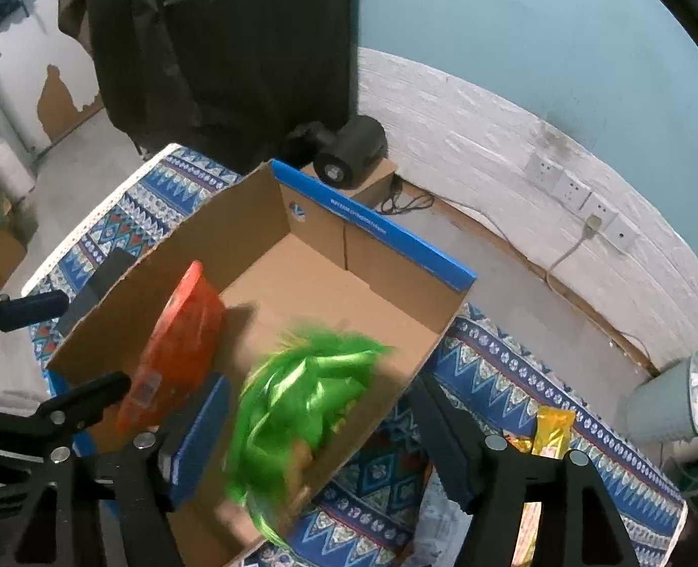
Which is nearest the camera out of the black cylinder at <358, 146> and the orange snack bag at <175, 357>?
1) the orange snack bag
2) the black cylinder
1

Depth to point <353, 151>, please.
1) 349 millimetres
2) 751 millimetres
2

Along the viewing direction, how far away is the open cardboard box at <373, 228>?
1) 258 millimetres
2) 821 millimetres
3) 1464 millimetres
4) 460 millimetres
1

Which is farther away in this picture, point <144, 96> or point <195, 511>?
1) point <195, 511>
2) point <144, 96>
2

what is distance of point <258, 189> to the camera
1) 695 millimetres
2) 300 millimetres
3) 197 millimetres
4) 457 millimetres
2

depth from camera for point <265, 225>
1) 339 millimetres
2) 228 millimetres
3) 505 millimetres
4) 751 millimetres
1

